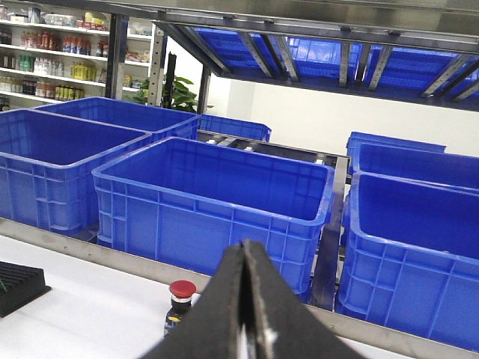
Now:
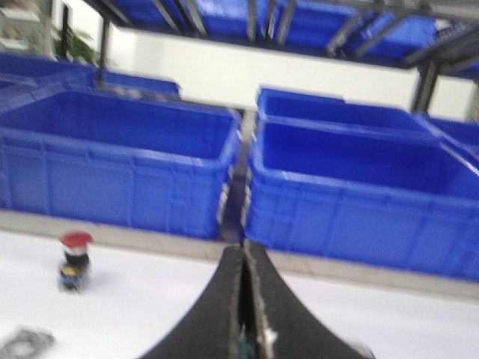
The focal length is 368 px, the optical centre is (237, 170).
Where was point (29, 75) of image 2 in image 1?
[144, 123]
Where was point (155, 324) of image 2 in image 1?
out of view
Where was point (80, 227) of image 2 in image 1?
[184, 275]
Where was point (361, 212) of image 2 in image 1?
[473, 289]
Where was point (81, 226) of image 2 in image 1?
[182, 270]
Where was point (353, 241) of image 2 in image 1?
[462, 319]
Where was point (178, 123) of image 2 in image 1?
[272, 173]
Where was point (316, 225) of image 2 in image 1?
[419, 297]
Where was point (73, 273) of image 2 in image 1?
[177, 320]
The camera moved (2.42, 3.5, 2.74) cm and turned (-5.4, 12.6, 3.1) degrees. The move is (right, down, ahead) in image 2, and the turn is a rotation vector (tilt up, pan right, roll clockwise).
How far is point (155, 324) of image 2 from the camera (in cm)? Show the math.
Same point in image 1: out of view, so can't triangulate
Depth by eye ≈ 46.6 cm
